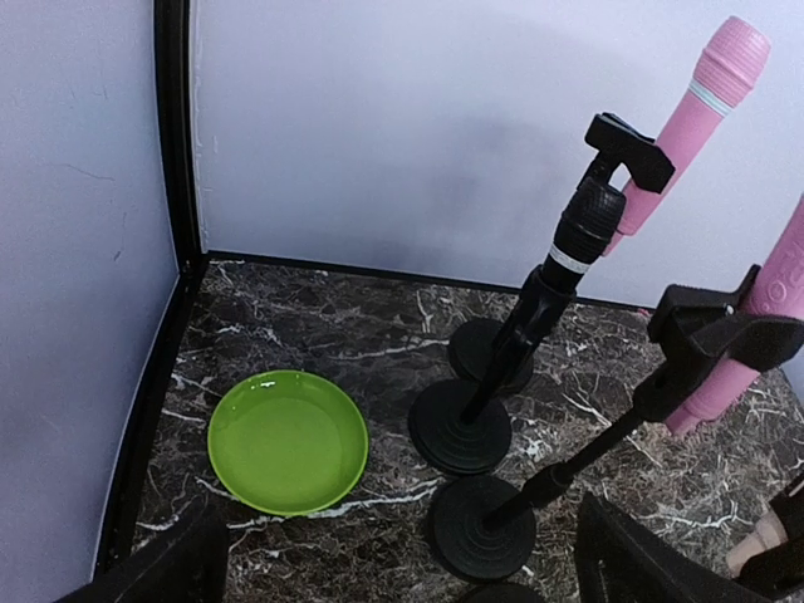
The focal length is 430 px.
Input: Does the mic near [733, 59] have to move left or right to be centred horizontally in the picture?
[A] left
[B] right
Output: A
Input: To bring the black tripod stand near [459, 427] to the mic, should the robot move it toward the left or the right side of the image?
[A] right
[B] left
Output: A
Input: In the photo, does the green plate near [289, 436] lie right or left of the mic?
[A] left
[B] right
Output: A
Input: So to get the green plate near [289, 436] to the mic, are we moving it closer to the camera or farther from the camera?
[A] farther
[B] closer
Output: B
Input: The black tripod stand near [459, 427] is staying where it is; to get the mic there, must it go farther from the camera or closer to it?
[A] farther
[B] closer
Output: A
